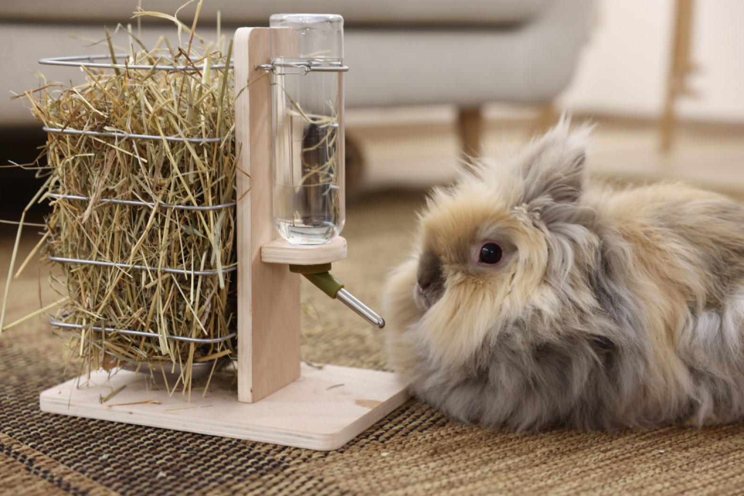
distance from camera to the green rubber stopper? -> I'd estimate 1033 mm.
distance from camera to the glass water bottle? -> I'd estimate 1000 mm.
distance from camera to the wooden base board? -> I'd estimate 1006 mm.
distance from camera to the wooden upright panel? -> I'd estimate 1006 mm.
